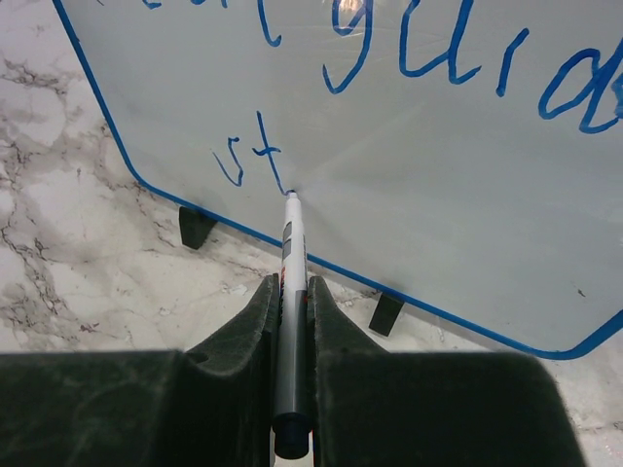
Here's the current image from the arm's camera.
The surface at x=180, y=323 and the marker at pixel x=291, y=248 sit about 143 mm from each other.
Of the surface at x=441, y=125 and the surface at x=323, y=348, the camera is farther from the surface at x=441, y=125.
From the lens, the marker at pixel x=291, y=248 is about 152 mm away.
The distance from the camera to the board at pixel x=419, y=195 is 164 mm.
